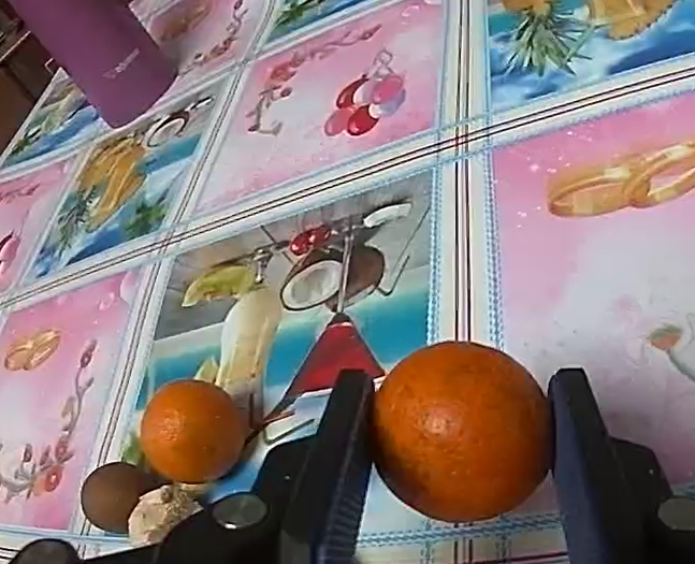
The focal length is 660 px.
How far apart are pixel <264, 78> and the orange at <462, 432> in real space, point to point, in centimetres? Just about 30.0cm.
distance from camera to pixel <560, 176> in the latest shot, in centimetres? Estimated at 20.0cm.
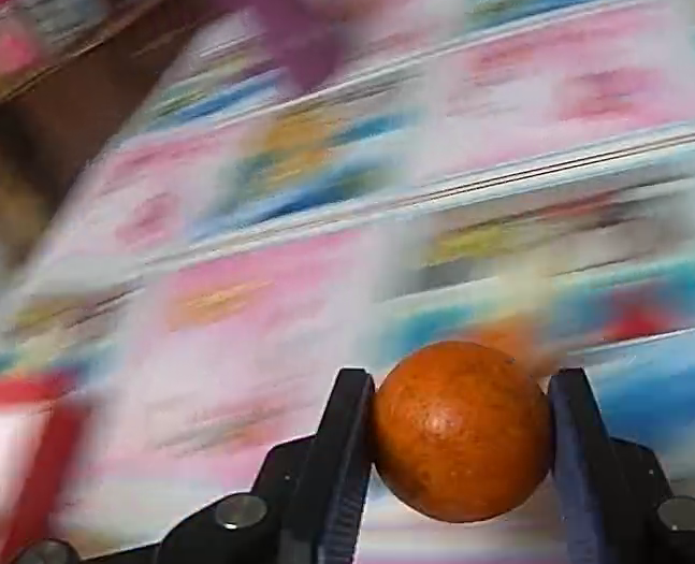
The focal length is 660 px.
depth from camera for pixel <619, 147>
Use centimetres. 25.0cm, roughly.
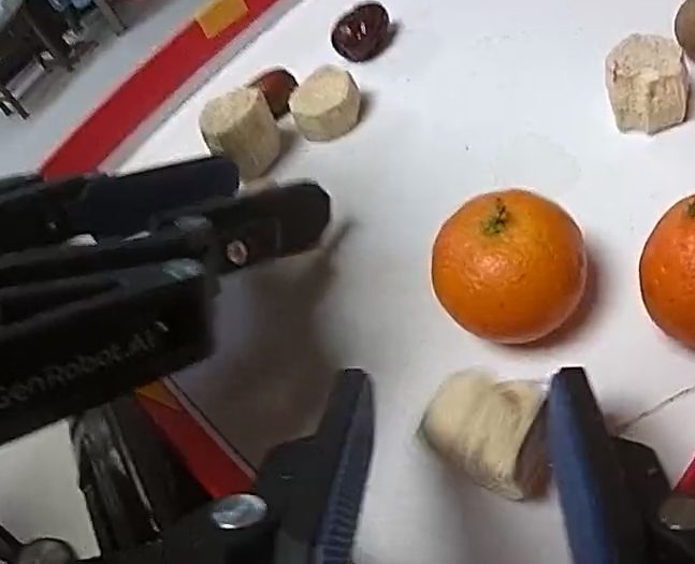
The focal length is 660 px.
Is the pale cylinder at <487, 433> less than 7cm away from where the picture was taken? No.
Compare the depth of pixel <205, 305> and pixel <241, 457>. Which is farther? Pixel <241, 457> is the more distant one.
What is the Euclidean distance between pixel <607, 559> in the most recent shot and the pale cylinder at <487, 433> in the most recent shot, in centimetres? About 4.8cm, straight-line.
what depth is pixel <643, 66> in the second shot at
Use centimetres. It's roughly 28.1cm from the lens.
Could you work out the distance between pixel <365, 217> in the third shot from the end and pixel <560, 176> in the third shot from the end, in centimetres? ~7.2cm
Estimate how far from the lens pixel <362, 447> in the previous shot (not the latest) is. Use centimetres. Close to 10.8cm.
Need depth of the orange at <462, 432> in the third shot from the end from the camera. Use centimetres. Roughly 10.4cm.
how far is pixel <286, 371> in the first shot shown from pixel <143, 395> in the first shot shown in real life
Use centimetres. About 7.0cm.
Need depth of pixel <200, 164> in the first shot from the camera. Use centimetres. Roughly 33.6cm.
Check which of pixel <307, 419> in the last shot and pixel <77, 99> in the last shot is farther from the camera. Pixel <77, 99> in the last shot is further.
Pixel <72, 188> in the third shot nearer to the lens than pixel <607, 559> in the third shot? No.
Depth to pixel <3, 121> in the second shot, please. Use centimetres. I'd say 192.2cm.
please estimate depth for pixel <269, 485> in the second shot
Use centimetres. 9.2cm.
